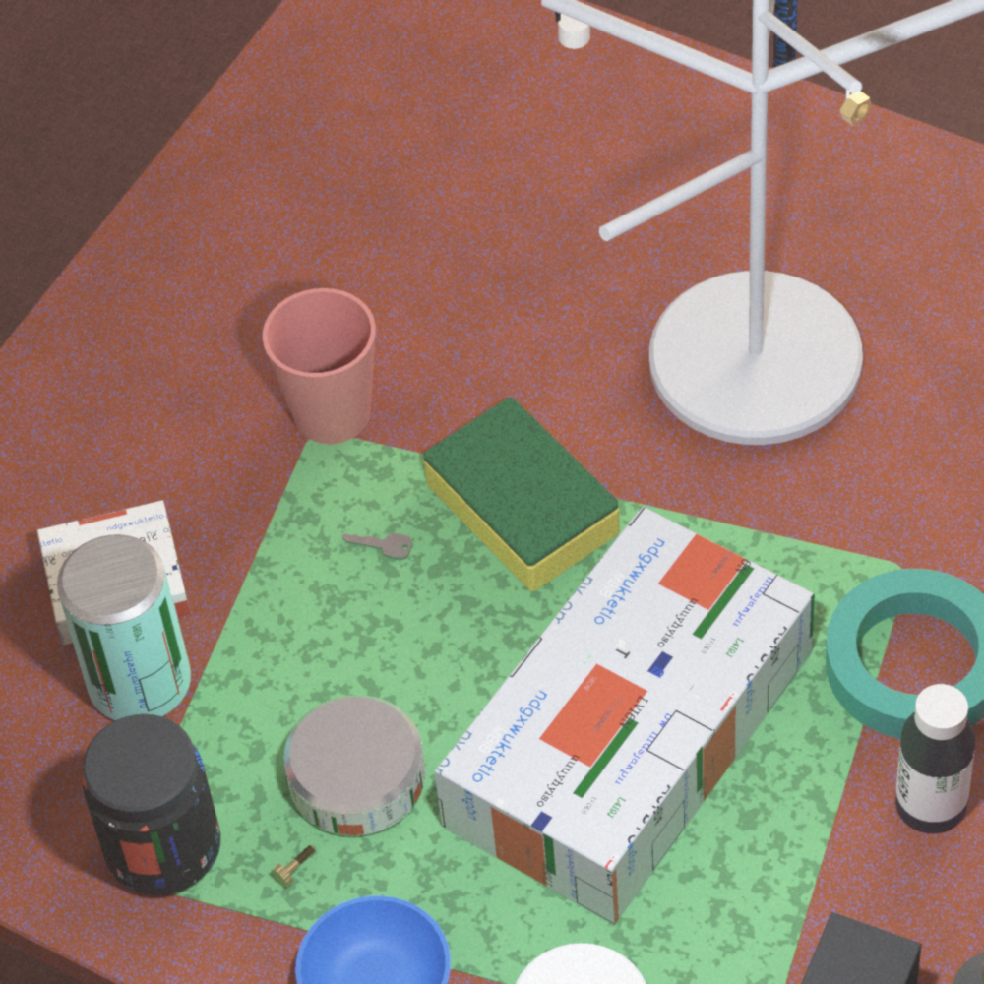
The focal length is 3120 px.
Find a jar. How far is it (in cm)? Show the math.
Location: (151, 804)
Endpoints: (92, 823), (208, 786)
Size in the image = sqrt((208 - 92)^2 + (823 - 786)^2) = 122 px
Physical size: about 7.1 cm
Depth = focal length * physical size / size in the image = 3120 * 7.1 / 122 = 181.6 cm
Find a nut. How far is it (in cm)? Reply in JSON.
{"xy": [856, 108], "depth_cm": 175.4}
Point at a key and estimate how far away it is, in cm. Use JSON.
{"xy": [387, 544], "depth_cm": 203.5}
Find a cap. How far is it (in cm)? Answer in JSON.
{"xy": [573, 32], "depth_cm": 194.0}
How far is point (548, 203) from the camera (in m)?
2.205
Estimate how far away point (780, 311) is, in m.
2.117
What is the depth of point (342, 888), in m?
1.891
